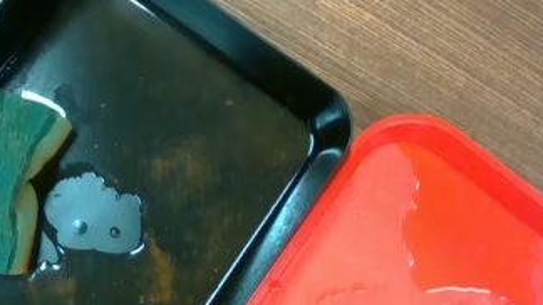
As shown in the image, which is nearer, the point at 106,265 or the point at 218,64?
the point at 106,265

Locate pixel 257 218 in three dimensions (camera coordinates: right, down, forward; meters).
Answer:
(-0.009, 0.038, 0.315)

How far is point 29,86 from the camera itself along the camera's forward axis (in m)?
0.298

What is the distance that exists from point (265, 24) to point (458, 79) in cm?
12.8

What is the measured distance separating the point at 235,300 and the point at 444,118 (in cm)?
17.4

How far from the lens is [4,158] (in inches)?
10.42

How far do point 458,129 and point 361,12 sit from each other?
0.094 meters

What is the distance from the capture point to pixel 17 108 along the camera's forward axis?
0.884 ft

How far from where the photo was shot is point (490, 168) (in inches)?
13.48

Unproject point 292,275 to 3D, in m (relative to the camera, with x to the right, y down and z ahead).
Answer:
(0.012, 0.071, 0.314)

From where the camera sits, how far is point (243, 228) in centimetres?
31.2

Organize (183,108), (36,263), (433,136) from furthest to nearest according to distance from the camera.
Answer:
(433,136) → (183,108) → (36,263)

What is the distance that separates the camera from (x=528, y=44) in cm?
38.0

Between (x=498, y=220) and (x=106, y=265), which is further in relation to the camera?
(x=498, y=220)

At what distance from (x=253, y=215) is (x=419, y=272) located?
106 mm

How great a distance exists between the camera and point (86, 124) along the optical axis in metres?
0.302

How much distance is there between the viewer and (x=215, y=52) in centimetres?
32.4

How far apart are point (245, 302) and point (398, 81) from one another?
167 mm

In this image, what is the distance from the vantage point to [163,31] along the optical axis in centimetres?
32.1

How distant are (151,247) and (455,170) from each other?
19.0cm

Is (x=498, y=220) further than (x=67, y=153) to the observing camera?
Yes

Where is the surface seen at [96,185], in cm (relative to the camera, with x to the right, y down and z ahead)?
(-9.9, 1.8, 29.7)

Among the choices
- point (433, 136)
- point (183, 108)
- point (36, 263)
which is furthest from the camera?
point (433, 136)
